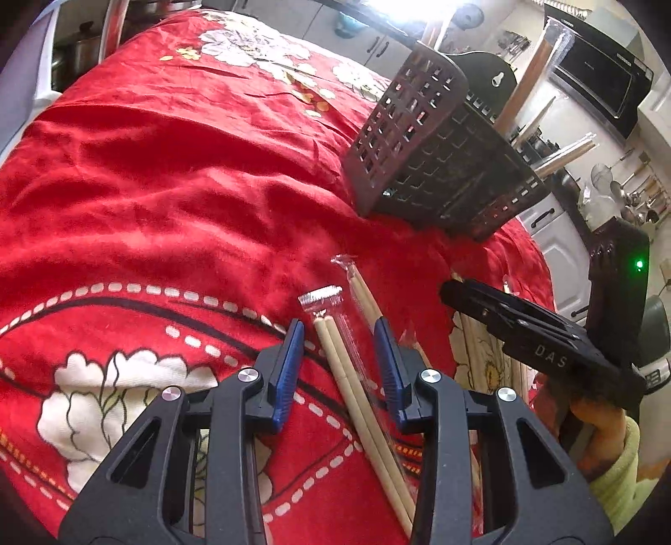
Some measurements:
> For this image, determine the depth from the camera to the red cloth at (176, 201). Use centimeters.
Its depth is about 10.8 centimeters.
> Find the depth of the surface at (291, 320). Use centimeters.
Depth: 11.6 centimeters.
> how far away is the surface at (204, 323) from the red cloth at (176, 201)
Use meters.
I get 0.063 meters.
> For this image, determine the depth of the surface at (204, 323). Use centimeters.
Roughly 9.5 centimeters.
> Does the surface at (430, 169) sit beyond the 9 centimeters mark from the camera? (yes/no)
yes
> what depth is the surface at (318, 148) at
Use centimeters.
That's 17.9 centimeters.
